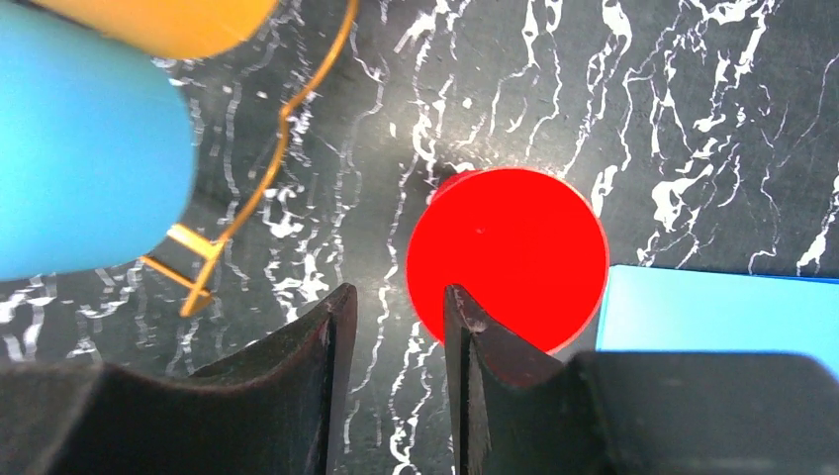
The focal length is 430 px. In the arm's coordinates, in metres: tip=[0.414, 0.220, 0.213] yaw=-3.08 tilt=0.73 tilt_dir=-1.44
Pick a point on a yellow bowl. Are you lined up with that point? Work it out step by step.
Yellow bowl: at (176, 29)
Where the gripper would land if lowered straight down: (405, 272)
Offset right in the picture ≈ -0.063 m
Offset up in the picture ≈ 0.083 m
Picture right, in the arm's axes = (cos(yaw), sin(yaw)) = (cos(-3.08), sin(-3.08)) = (-0.998, -0.062)
Picture up, in the arm's axes = (-sin(yaw), cos(yaw)) = (0.062, -0.998)
Move = offset right × picture right + offset up × picture up = -0.063 × (-0.998, -0.062) + 0.083 × (0.062, -0.998) = (0.068, -0.079) m
New position = tip + move = (0.414, 0.220) + (0.068, -0.079) = (0.482, 0.141) m
Length of the move = √(0.068² + (-0.079)²) = 0.104 m
Lined up (within 0.02 m)? 0.104 ≥ 0.02, so no
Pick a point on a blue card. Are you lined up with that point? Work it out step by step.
Blue card: at (671, 311)
Where the gripper would land if lowered straight down: (405, 272)
Offset right in the picture ≈ 0.202 m
Offset up in the picture ≈ -0.067 m
Picture right, in the arm's axes = (cos(yaw), sin(yaw)) = (cos(-3.08), sin(-3.08)) = (-0.998, -0.062)
Picture up, in the arm's axes = (-sin(yaw), cos(yaw)) = (0.062, -0.998)
Move = offset right × picture right + offset up × picture up = 0.202 × (-0.998, -0.062) + (-0.067) × (0.062, -0.998) = (-0.206, 0.054) m
New position = tip + move = (0.414, 0.220) + (-0.206, 0.054) = (0.208, 0.274) m
Length of the move = √((-0.206)² + 0.054²) = 0.213 m
Lined up (within 0.02 m)? 0.213 ≥ 0.02, so no
